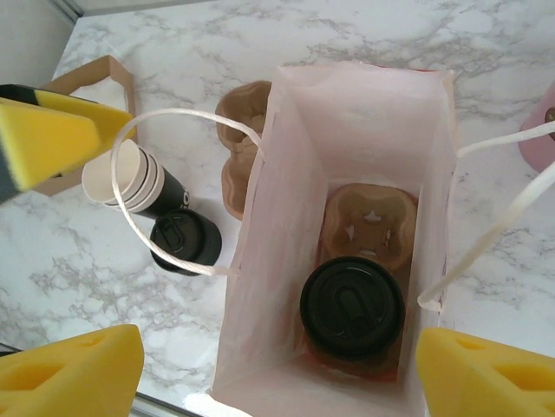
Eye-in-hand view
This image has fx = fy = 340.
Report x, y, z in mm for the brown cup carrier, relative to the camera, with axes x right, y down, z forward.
122, 2, 439
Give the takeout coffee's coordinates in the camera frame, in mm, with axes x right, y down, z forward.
62, 79, 285
